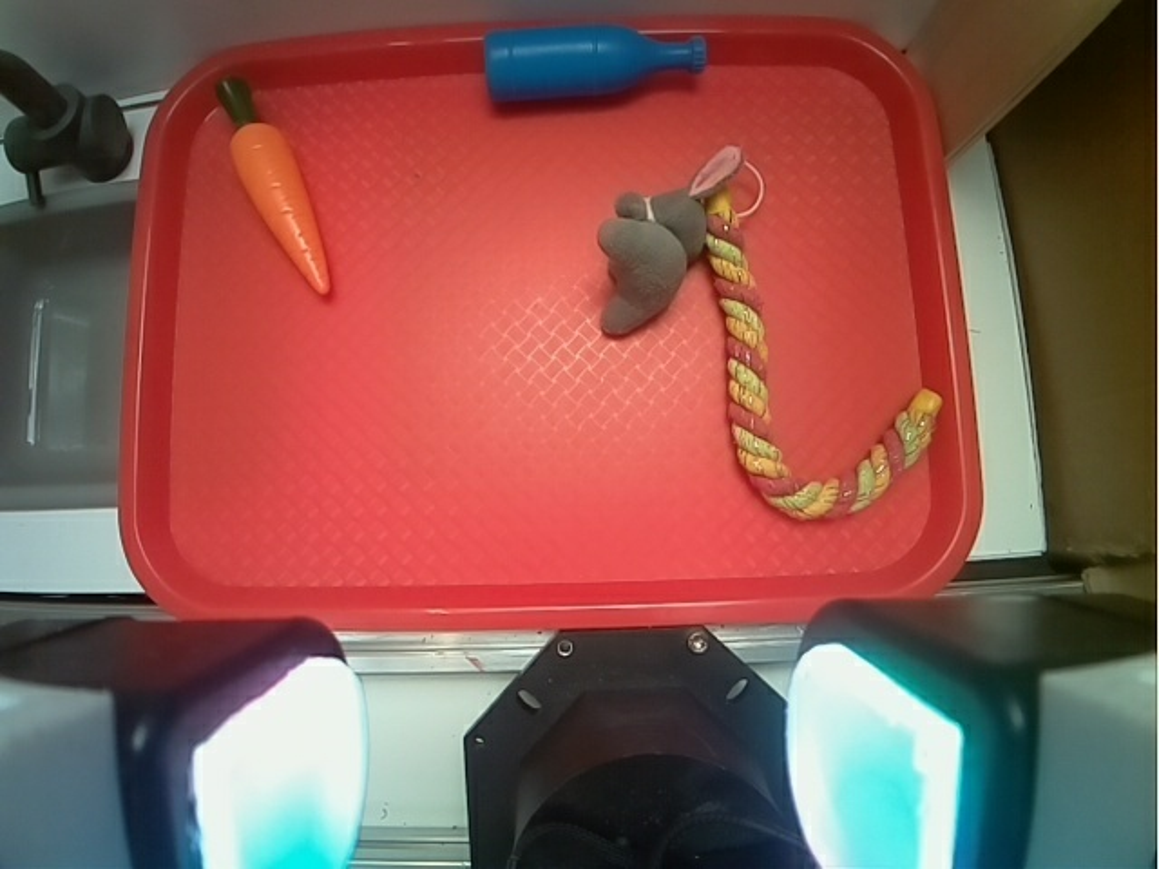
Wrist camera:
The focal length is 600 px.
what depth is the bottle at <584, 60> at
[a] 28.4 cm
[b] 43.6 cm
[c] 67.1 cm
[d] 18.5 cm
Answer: a
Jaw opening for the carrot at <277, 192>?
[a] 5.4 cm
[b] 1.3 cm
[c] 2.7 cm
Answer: c
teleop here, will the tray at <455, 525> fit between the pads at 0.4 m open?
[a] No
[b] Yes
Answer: b
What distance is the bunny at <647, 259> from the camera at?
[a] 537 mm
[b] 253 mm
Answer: b
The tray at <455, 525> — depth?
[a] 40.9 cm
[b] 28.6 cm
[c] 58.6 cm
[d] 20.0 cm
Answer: b
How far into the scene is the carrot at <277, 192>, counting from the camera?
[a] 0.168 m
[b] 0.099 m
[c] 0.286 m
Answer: c
